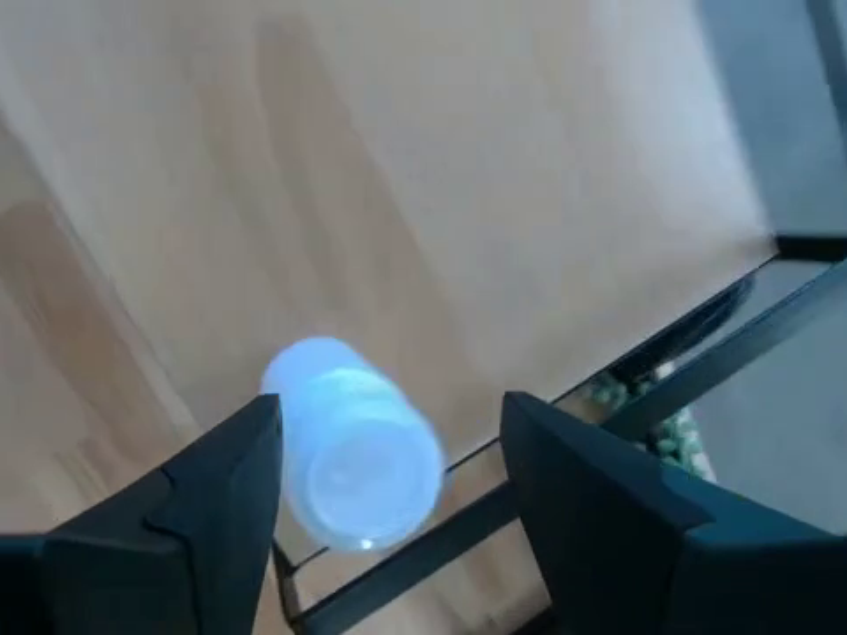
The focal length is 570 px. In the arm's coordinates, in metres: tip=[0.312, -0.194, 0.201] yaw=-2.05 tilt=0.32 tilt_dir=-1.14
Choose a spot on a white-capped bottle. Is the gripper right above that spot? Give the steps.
White-capped bottle: pixel (353, 448)
Going straight down, the gripper lands at: (399, 411)
Error right in the picture: about -0.009 m
Error up in the picture: about -0.007 m
Picture right, in the arm's axes = (cos(yaw), sin(yaw)) = (cos(-2.05), sin(-2.05)) = (-0.461, -0.887)
Picture up, in the arm's axes = (-sin(yaw), cos(yaw)) = (0.887, -0.461)
Move = error right * picture right + error up * picture up = -0.009 * (-0.461, -0.887) + (-0.007) * (0.887, -0.461) = (-0.002, 0.011) m
Target = tip + move = (0.312, -0.194) + (-0.002, 0.011) = (0.310, -0.183) m
Distance to move = sqrt((-0.002)^2 + 0.011^2) = 0.011 m
Lined up (within 0.02 m)? 0.011 < 0.02, so yes
